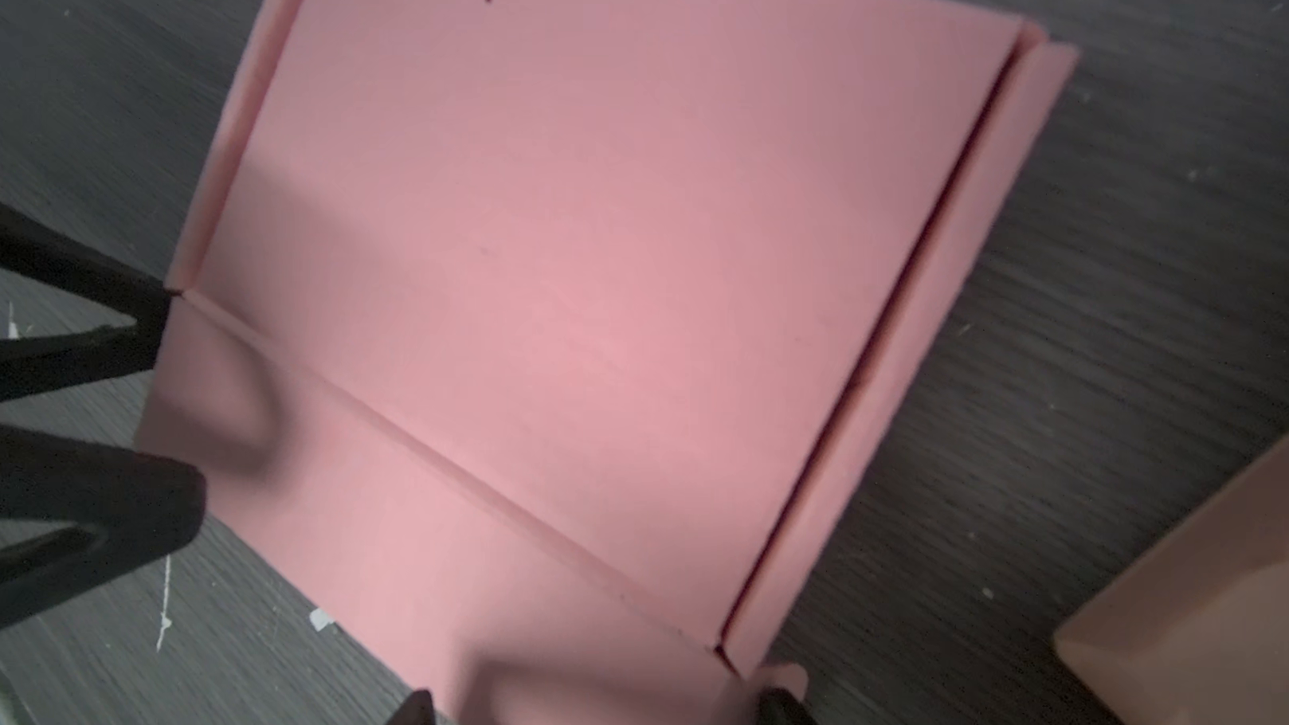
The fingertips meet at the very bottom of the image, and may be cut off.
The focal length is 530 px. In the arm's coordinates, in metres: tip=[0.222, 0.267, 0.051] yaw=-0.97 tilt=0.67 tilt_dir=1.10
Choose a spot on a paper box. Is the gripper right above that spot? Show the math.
Paper box: at (605, 181)
Where the gripper would land: (593, 716)
Error right in the image ≈ 0.004 m
Error up in the image ≈ 0.089 m
Image right, in the arm's axes = (cos(yaw), sin(yaw)) = (cos(-0.97), sin(-0.97)) = (0.565, -0.825)
Image up, in the arm's axes = (-sin(yaw), cos(yaw)) = (0.825, 0.565)
Move = error right × image right + error up × image up = 0.004 × (0.565, -0.825) + 0.089 × (0.825, 0.565) = (0.076, 0.047) m
Goal = tip + move = (0.222, 0.267) + (0.076, 0.047) = (0.298, 0.314) m
Distance to move = √(0.076² + 0.047²) = 0.089 m
Lined up (within 0.02 m)? 0.089 ≥ 0.02, so no
